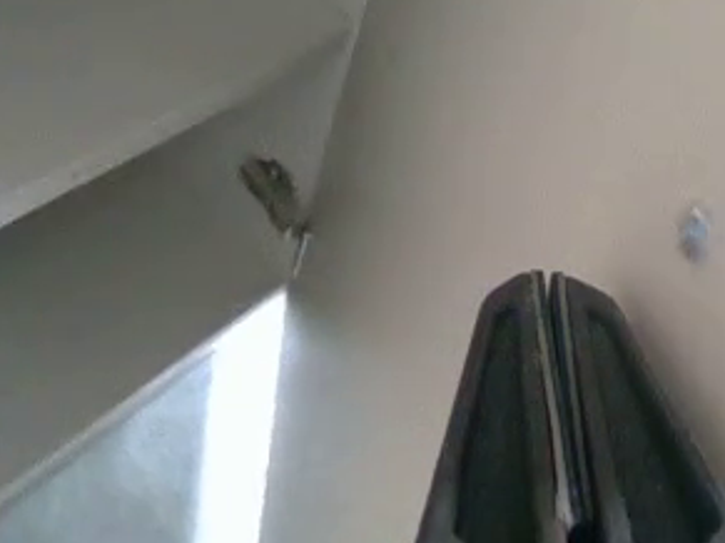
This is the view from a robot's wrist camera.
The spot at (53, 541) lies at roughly 27.9 in from the camera.
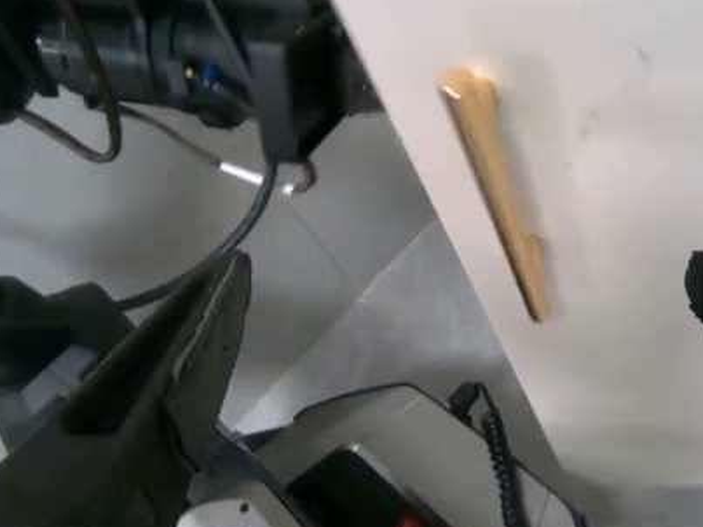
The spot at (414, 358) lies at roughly 37.8 in from the camera.
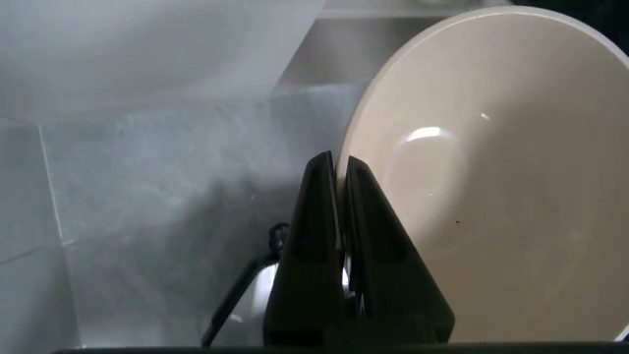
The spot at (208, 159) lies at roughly 26.9 in from the camera.
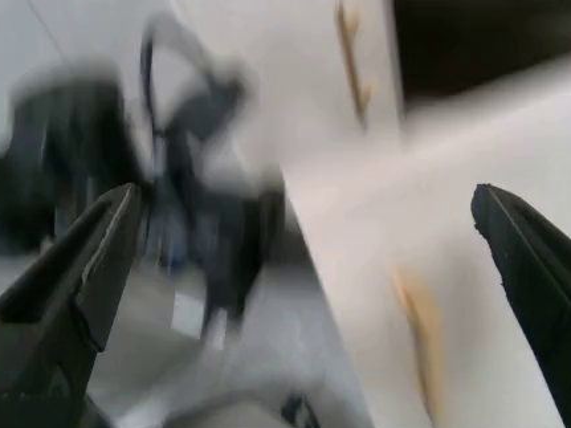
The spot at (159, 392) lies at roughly 40.9 in from the camera.
